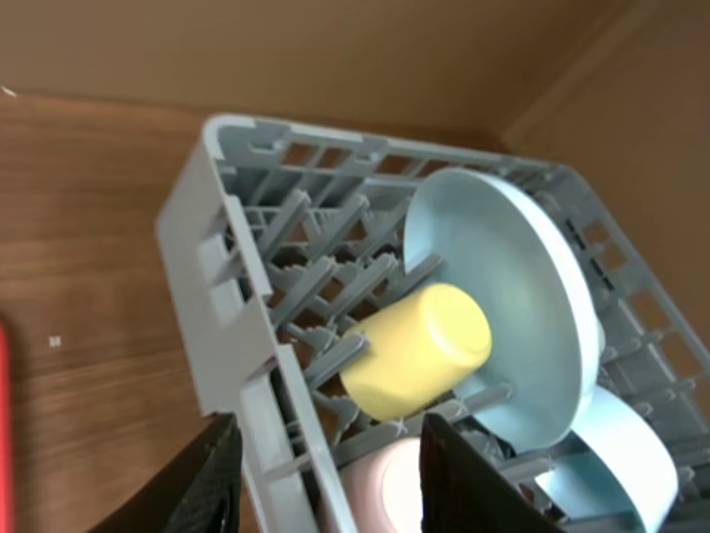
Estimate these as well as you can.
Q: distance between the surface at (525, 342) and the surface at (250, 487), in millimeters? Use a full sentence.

As the crow flies, the surface at (525, 342) to the surface at (250, 487) is 178 millimeters.

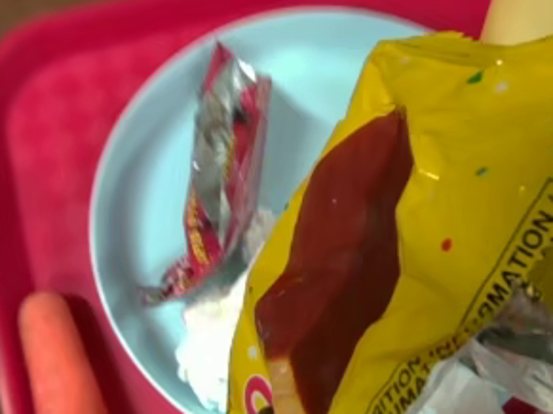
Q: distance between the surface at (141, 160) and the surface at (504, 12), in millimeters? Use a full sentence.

As the crow flies, the surface at (141, 160) to the surface at (504, 12) is 155 millimeters.

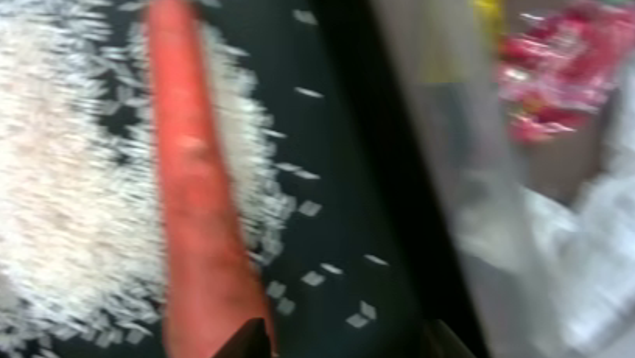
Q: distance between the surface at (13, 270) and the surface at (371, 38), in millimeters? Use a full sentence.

As the crow flies, the surface at (13, 270) to the surface at (371, 38) is 161 millimeters.

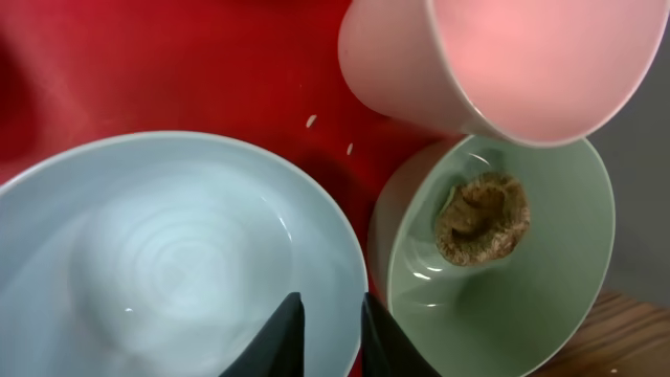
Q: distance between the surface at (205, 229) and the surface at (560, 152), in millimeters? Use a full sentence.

As the crow flies, the surface at (205, 229) to the surface at (560, 152) is 155 millimeters.

